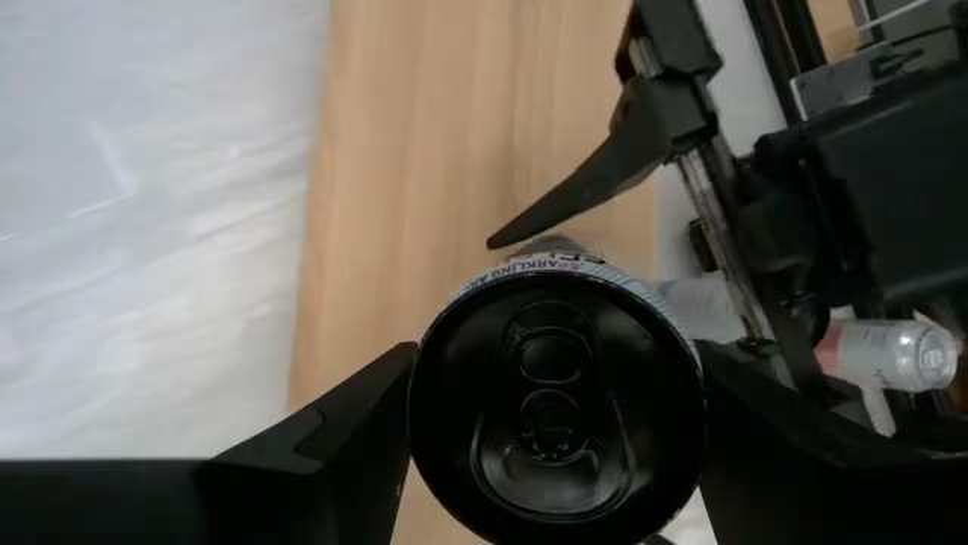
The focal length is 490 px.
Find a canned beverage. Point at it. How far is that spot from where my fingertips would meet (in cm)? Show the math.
Where the fingertips would meet: pixel (533, 363), depth ≈ 11.0 cm
Canned beverage: pixel (555, 403), depth ≈ 9.1 cm
Ahead = object depth - fingertip depth = 9.1 - 11.0 = -1.9 cm
Right of the fingertips ≈ 0.2 cm
Down from the fingertips ≈ 0.4 cm
Distance = √(ahead² + right² + down²) = √((-1.9)² + 0.2² + 0.4²) = 2.0 cm
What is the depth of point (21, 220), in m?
0.30
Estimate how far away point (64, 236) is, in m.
0.31
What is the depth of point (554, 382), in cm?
9.0
